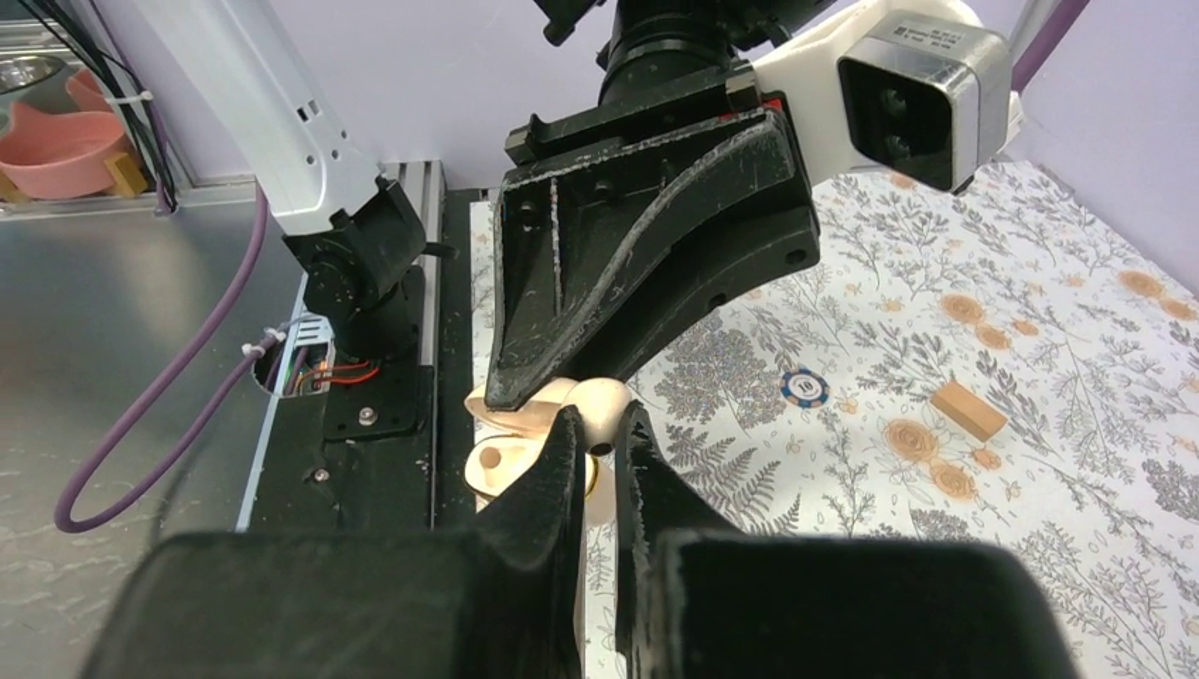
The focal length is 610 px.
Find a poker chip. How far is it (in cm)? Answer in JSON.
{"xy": [800, 385], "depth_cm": 51.1}
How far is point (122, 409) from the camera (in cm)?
48.2
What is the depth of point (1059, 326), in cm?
56.4
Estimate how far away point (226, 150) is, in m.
0.689
